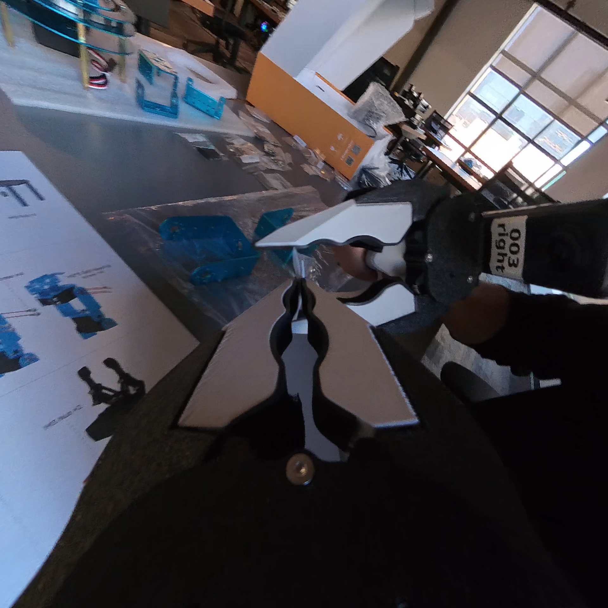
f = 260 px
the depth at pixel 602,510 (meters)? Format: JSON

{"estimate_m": 0.194}

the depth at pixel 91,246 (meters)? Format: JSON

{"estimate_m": 0.188}

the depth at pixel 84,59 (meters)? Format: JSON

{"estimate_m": 0.272}

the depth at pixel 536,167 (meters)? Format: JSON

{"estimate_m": 4.743}

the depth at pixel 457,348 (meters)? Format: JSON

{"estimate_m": 1.958}

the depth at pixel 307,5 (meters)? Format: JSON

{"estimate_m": 0.438}

